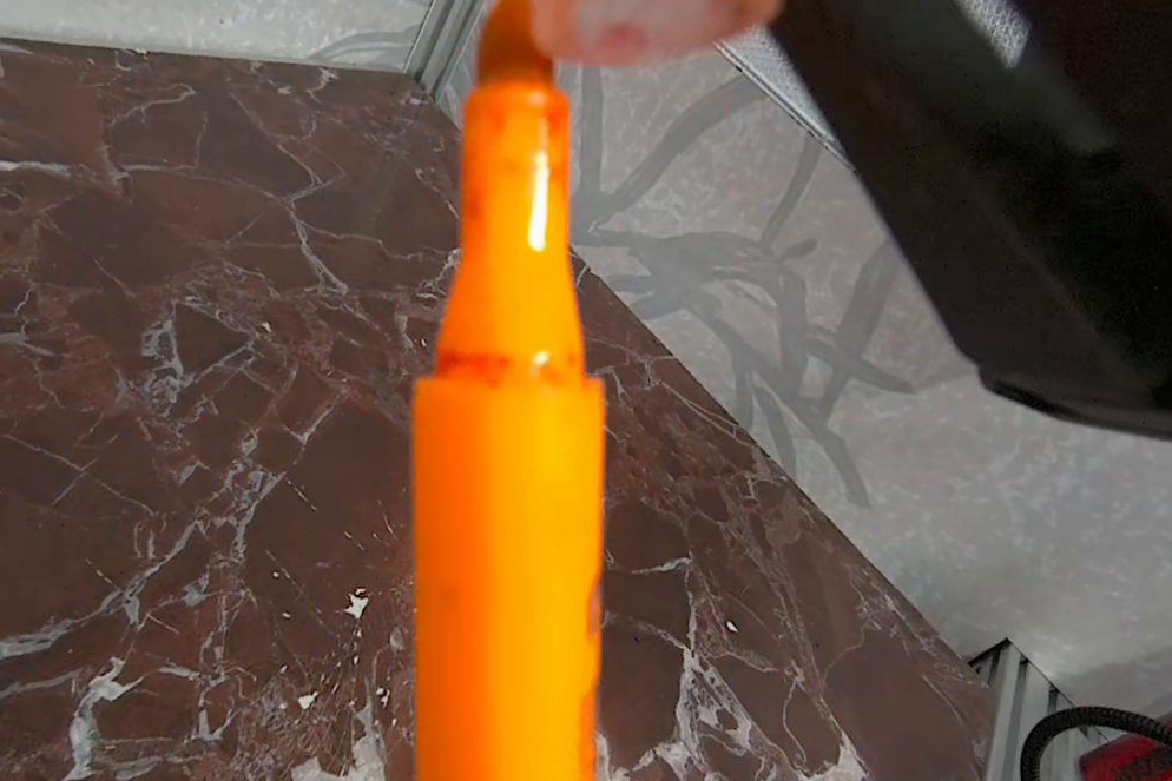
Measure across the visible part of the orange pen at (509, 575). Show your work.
Physical size: about 1.4 cm
Edge pixels: (415, 575), (601, 575)
Apparent size = 601 - 415 = 186 px
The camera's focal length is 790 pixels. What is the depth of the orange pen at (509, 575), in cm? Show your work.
Distance from the camera = focal length * physical size / apparent size = 790 * 1.4 / 186 = 5.9 cm
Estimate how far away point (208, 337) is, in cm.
40.9
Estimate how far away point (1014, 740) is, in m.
0.571
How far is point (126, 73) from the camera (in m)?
0.516
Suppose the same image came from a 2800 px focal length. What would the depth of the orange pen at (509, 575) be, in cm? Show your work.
Distance from the camera = focal length * physical size / apparent size = 2800 * 1.4 / 186 = 21.1 cm
